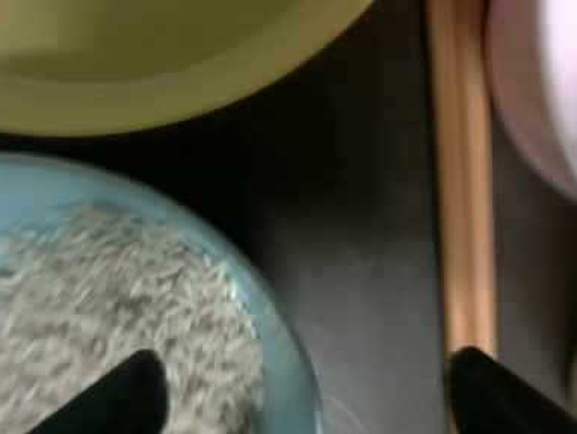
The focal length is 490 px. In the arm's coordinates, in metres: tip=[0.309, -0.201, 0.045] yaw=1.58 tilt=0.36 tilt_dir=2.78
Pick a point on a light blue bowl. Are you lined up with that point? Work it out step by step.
Light blue bowl: at (8, 189)
Where the gripper would land: (281, 313)
Error right in the picture ≈ -0.066 m
Error up in the picture ≈ 0.033 m
Picture right, in the arm's axes = (cos(yaw), sin(yaw)) = (cos(1.58), sin(1.58)) = (-0.009, 1.000)
Picture up, in the arm's axes = (-sin(yaw), cos(yaw)) = (-1.000, -0.009)
Move = error right * picture right + error up * picture up = -0.066 * (-0.009, 1.000) + 0.033 * (-1.000, -0.009) = (-0.032, -0.066) m
Goal = tip + move = (0.309, -0.201) + (-0.032, -0.066) = (0.277, -0.267) m
Distance to move = sqrt((-0.032)^2 + (-0.066)^2) = 0.073 m
Lined up (within 0.02 m)? 0.073 >= 0.02, so no
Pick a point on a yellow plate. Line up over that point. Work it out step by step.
Yellow plate: at (24, 31)
Where the gripper would land: (281, 313)
Error right in the picture ≈ -0.065 m
Error up in the picture ≈ 0.073 m
Picture right, in the arm's axes = (cos(yaw), sin(yaw)) = (cos(1.58), sin(1.58)) = (-0.009, 1.000)
Picture up, in the arm's axes = (-sin(yaw), cos(yaw)) = (-1.000, -0.009)
Move = error right * picture right + error up * picture up = -0.065 * (-0.009, 1.000) + 0.073 * (-1.000, -0.009) = (-0.072, -0.066) m
Goal = tip + move = (0.309, -0.201) + (-0.072, -0.066) = (0.237, -0.267) m
Distance to move = sqrt((-0.072)^2 + (-0.066)^2) = 0.098 m
Lined up already (within 0.02 m)? 0.098 >= 0.02, so no
